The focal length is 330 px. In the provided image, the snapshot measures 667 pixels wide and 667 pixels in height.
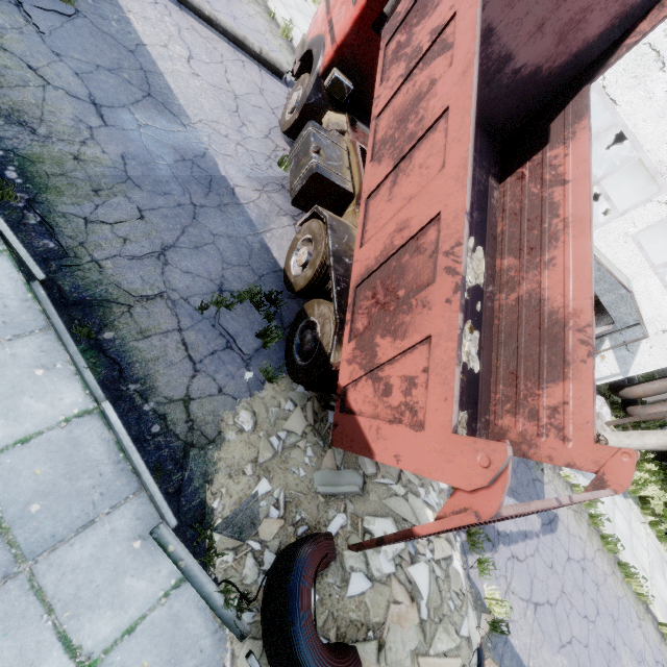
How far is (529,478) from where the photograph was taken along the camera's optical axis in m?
8.41

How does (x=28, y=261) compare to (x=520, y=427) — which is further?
(x=520, y=427)

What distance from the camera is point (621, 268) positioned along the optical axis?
1115cm

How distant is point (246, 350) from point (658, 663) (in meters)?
13.1

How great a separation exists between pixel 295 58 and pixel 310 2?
7785 millimetres

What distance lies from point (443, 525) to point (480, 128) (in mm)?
6285

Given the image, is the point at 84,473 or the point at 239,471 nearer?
the point at 84,473

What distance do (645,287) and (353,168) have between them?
36.5 ft

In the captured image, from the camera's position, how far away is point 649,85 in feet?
31.0

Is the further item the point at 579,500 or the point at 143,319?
the point at 143,319

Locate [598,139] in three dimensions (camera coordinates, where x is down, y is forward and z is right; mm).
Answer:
(-8642, 14828, 11793)

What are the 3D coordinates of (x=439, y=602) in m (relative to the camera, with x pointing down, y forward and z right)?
(3.20, 3.96, 1.26)

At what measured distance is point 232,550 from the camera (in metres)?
3.75

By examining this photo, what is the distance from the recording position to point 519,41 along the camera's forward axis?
4867mm

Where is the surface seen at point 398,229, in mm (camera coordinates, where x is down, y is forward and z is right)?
(-1068, 3436, 671)

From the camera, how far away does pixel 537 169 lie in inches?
219

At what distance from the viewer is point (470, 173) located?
114 inches

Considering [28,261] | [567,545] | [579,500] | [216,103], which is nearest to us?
[579,500]

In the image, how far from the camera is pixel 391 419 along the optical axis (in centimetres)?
301

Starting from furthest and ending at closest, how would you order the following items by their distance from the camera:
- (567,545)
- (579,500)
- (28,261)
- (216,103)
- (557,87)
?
(567,545) > (216,103) > (557,87) > (28,261) > (579,500)

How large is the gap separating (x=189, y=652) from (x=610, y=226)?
14.6 meters

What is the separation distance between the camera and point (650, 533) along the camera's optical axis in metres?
11.7

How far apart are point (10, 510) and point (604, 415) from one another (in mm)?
16862
